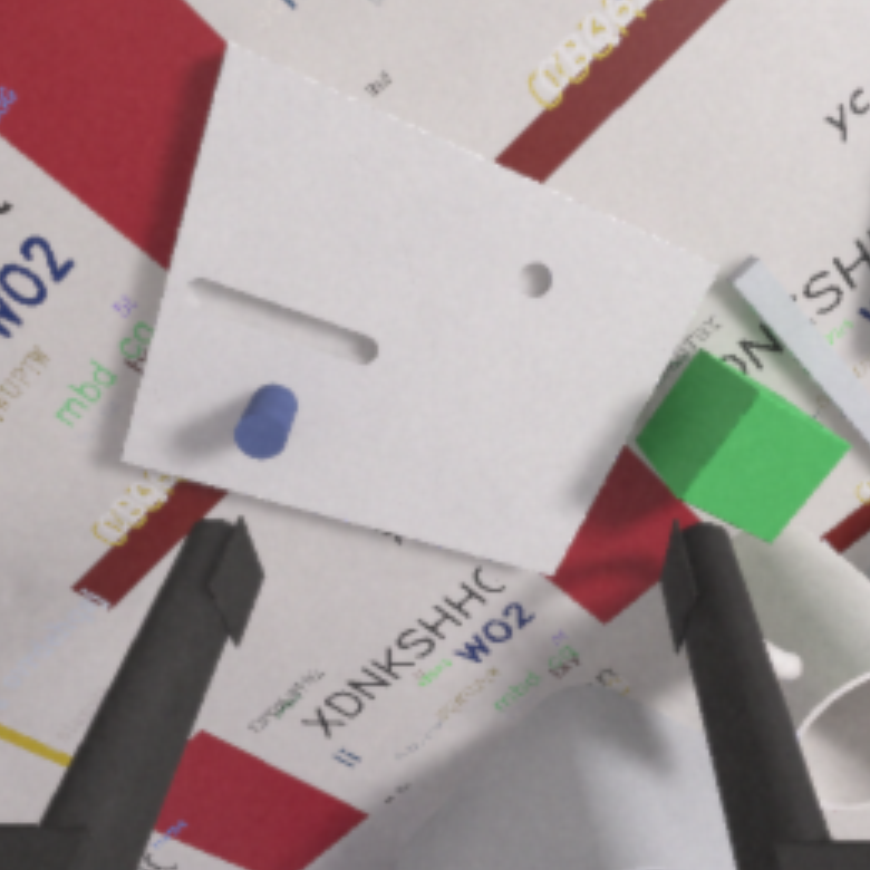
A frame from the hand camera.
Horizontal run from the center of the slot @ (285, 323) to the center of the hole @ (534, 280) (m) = 0.09 meters
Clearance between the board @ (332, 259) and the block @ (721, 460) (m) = 0.01 meters
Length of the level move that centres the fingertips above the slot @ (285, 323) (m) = 0.05 meters
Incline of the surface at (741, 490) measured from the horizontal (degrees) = 0°
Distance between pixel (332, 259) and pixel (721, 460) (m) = 0.15 meters
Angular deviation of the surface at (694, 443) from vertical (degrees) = 1°
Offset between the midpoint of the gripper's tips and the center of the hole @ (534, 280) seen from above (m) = 0.04 meters
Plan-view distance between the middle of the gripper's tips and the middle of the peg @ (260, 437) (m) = 0.06 meters
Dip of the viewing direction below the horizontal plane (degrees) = 63°
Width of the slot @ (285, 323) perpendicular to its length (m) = 0.01 meters
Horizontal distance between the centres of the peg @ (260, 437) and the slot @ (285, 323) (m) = 0.03 meters
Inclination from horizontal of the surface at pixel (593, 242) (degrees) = 0°
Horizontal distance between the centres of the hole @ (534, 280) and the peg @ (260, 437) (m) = 0.10 meters
